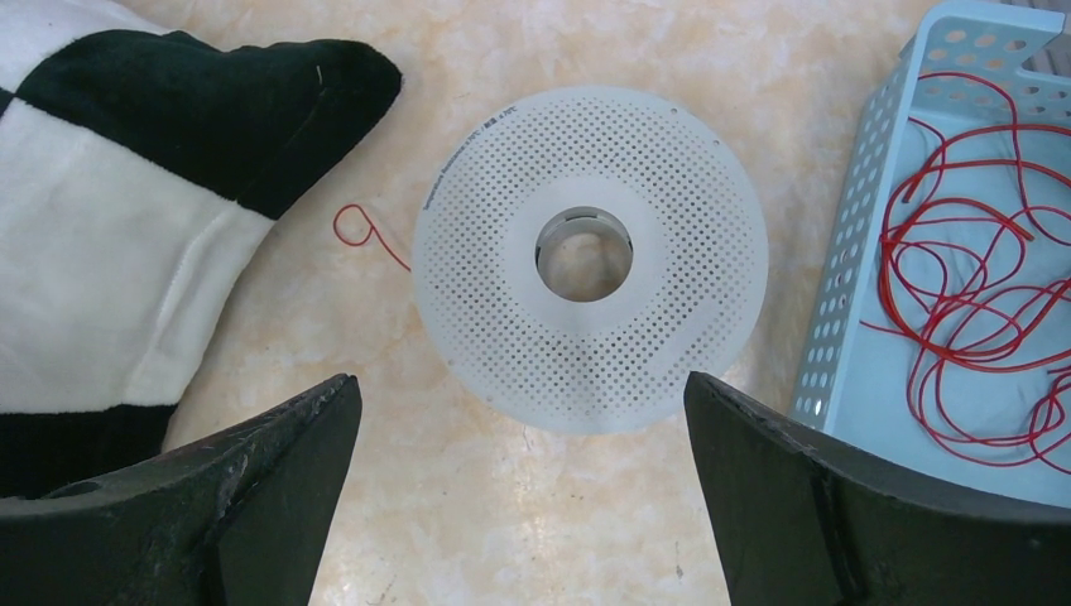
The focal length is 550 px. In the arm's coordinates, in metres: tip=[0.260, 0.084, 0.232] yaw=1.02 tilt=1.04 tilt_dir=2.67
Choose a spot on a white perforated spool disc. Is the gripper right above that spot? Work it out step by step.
White perforated spool disc: pixel (577, 366)
Going straight down, the gripper lands at: (566, 390)
Gap right in the image ~ 0.006 m
Gap up in the image ~ 0.013 m
Image right, in the arm's axes = (cos(yaw), sin(yaw)) = (cos(1.02), sin(1.02)) = (0.523, 0.852)
Image up, in the arm's axes = (-sin(yaw), cos(yaw)) = (-0.852, 0.523)
Move = gap right * image right + gap up * image up = 0.006 * (0.523, 0.852) + 0.013 * (-0.852, 0.523) = (-0.008, 0.012) m
Target = tip + move = (0.260, 0.084) + (-0.008, 0.012) = (0.252, 0.096) m
Length of the move = sqrt((-0.008)**2 + 0.012**2) = 0.014 m
Lined up (within 0.02 m)? 0.014 < 0.02, so yes
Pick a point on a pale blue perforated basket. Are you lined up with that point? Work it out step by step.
Pale blue perforated basket: pixel (979, 37)
Going straight down, the gripper lands at: (566, 390)
Gap right in the image ~ 0.224 m
Gap up in the image ~ 0.186 m
Image right, in the arm's axes = (cos(yaw), sin(yaw)) = (cos(1.02), sin(1.02)) = (0.523, 0.852)
Image up, in the arm's axes = (-sin(yaw), cos(yaw)) = (-0.852, 0.523)
Move = gap right * image right + gap up * image up = 0.224 * (0.523, 0.852) + 0.186 * (-0.852, 0.523) = (-0.041, 0.288) m
Target = tip + move = (0.260, 0.084) + (-0.041, 0.288) = (0.219, 0.372) m
Length of the move = sqrt((-0.041)**2 + 0.288**2) = 0.291 m
Lined up (within 0.02 m)? 0.291 >= 0.02, so no
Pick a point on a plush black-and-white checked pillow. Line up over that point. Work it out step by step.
Plush black-and-white checked pillow: pixel (168, 135)
Going straight down, the gripper lands at: (566, 390)
Gap right in the image ~ -0.200 m
Gap up in the image ~ 0.129 m
Image right, in the arm's axes = (cos(yaw), sin(yaw)) = (cos(1.02), sin(1.02)) = (0.523, 0.852)
Image up, in the arm's axes = (-sin(yaw), cos(yaw)) = (-0.852, 0.523)
Move = gap right * image right + gap up * image up = -0.200 * (0.523, 0.852) + 0.129 * (-0.852, 0.523) = (-0.215, -0.103) m
Target = tip + move = (0.260, 0.084) + (-0.215, -0.103) = (0.045, -0.019) m
Length of the move = sqrt((-0.215)**2 + (-0.103)**2) = 0.238 m
Lined up to begin with (within 0.02 m)? 0.238 >= 0.02, so no
